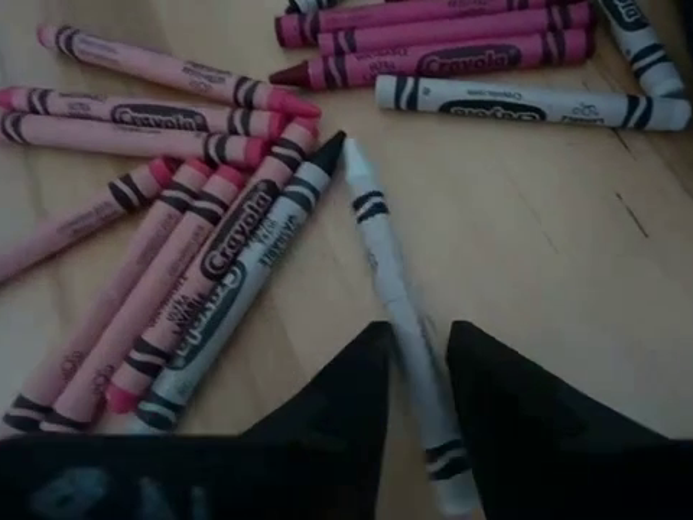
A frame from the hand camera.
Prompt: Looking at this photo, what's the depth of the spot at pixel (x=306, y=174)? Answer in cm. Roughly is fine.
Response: 12 centimetres

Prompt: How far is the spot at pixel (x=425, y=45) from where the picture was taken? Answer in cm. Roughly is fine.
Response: 13 centimetres

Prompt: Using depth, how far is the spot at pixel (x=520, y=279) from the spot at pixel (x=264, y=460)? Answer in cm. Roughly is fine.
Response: 9 centimetres

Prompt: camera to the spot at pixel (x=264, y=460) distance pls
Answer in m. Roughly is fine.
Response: 0.04 metres

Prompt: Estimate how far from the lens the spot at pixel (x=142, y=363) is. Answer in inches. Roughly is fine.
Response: 4 inches

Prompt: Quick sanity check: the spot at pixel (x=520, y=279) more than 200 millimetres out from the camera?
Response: no

